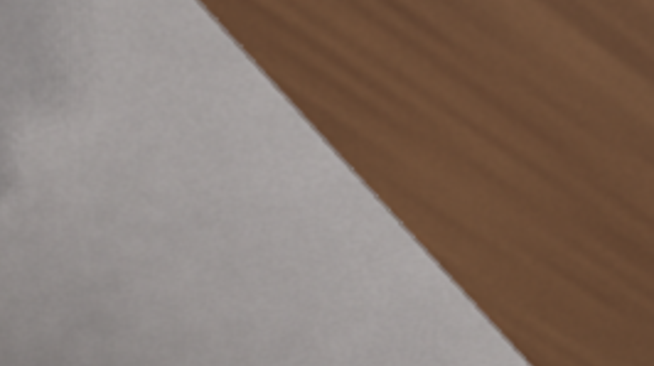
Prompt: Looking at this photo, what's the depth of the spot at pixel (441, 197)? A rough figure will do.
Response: ~8 inches.

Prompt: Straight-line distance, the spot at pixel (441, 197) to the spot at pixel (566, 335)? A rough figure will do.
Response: ~1 inch.

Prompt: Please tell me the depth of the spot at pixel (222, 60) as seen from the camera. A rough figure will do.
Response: ~7 inches.

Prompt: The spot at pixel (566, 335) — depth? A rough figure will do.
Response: ~8 inches.

